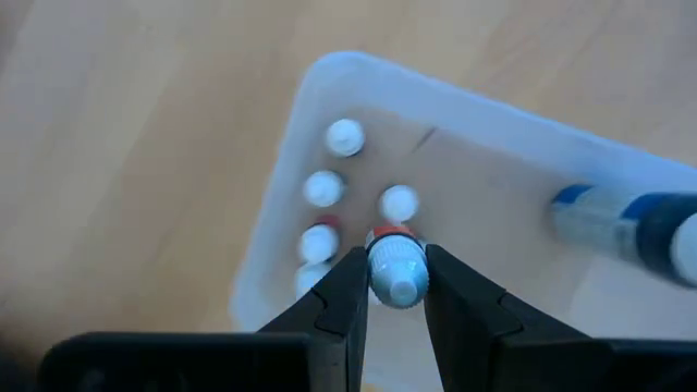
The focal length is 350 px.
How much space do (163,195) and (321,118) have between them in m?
0.108

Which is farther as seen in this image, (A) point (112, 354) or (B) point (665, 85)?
(B) point (665, 85)

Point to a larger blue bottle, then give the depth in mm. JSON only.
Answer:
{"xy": [643, 222], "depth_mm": 132}

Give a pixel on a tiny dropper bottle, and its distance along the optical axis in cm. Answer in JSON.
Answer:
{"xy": [394, 273], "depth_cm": 8.6}

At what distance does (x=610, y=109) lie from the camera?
196mm

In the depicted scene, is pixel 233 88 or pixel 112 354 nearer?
pixel 112 354

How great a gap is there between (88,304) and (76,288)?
0.013 m

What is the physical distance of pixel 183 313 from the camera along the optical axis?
0.729ft

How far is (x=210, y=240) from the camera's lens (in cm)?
21.7

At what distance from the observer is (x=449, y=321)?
0.252 feet

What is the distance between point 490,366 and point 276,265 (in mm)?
172

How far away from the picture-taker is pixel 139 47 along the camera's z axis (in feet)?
0.680

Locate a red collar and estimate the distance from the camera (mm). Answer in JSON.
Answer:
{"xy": [387, 231], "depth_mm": 108}

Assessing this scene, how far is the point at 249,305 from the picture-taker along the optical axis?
21.9 centimetres

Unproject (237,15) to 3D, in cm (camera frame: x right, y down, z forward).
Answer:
(-6.6, -10.6, 20.2)

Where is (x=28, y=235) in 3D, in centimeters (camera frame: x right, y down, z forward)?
(-20.6, 2.3, 22.3)

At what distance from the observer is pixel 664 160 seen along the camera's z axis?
197 millimetres

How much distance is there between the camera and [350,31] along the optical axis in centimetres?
20.0

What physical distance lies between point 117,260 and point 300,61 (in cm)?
16.9

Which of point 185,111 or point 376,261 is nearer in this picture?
point 376,261

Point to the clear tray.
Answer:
(273, 233)
